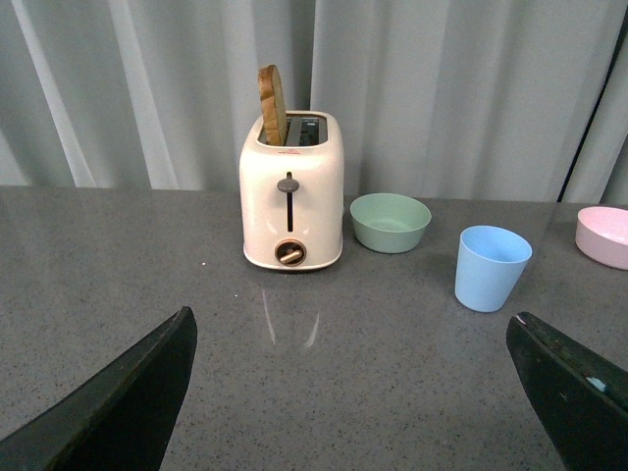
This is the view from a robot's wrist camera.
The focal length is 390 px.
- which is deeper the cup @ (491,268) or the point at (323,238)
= point at (323,238)
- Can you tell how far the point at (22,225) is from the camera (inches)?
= 25.0
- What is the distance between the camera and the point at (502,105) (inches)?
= 25.7
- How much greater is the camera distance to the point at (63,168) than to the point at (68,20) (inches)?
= 5.7
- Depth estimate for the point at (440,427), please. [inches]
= 13.3
